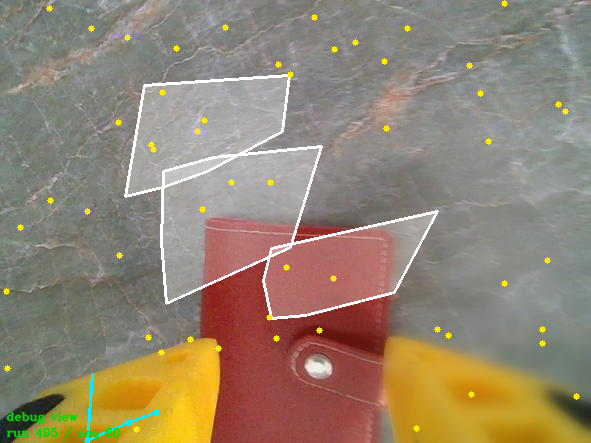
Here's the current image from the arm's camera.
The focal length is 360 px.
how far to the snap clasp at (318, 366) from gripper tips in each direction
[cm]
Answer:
0.7cm to the right / 3.8cm down / 3.0cm forward.
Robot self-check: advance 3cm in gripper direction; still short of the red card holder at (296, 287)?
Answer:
Yes.
